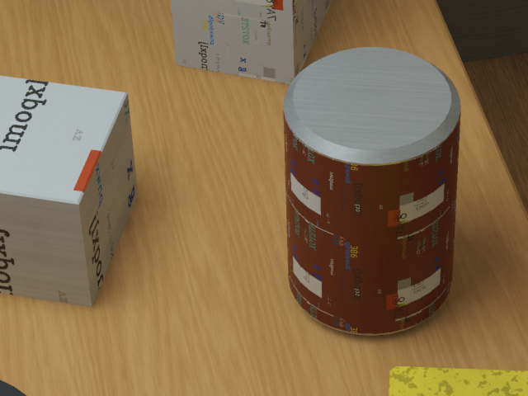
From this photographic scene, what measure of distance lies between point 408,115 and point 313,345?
0.120 meters

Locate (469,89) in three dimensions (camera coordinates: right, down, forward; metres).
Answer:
(0.103, -0.054, 1.014)

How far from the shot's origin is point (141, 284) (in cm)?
92.1

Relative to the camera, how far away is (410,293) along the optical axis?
0.876 m

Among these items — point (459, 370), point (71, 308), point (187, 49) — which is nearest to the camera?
point (459, 370)

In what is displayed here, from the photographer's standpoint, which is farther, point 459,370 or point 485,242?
point 485,242

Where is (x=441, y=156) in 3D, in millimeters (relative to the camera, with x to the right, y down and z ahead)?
(73, -17, 833)

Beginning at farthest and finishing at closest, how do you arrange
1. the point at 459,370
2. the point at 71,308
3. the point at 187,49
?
1. the point at 187,49
2. the point at 71,308
3. the point at 459,370

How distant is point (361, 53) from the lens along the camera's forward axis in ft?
2.834

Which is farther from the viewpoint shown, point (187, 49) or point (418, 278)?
point (187, 49)

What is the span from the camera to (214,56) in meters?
1.022

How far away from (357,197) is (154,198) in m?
0.158

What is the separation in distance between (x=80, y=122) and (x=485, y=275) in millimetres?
196

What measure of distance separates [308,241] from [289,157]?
0.129 feet

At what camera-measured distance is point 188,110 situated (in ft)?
3.307

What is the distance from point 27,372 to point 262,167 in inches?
6.51

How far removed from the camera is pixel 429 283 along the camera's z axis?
0.879m

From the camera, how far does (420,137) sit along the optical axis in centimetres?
82.4

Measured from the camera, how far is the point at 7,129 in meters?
0.902

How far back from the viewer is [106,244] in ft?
3.021

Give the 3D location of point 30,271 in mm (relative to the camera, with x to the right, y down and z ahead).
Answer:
(-104, 33, 904)

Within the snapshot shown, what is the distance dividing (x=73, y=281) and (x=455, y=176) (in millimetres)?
178

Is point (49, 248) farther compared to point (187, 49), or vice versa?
point (187, 49)
